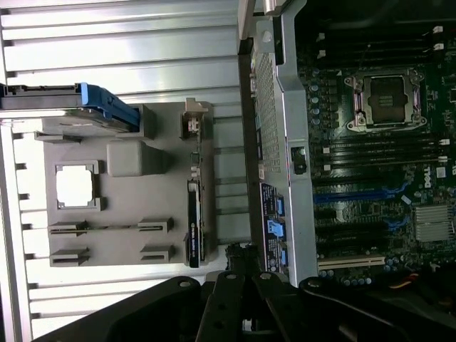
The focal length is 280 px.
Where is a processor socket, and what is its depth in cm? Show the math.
Position in the image: (387, 105)
Edges: (353, 102), (419, 98)
Span in the image = sqrt((419 - 353)**2 + (102 - 98)**2) = 66 px
True span ~ 8.4 cm
Distance = focal length * true span / span in the image = 280 * 8.4 / 66 = 35.6 cm
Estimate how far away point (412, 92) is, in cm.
34.3
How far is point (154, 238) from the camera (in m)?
0.36
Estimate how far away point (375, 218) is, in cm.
35.1
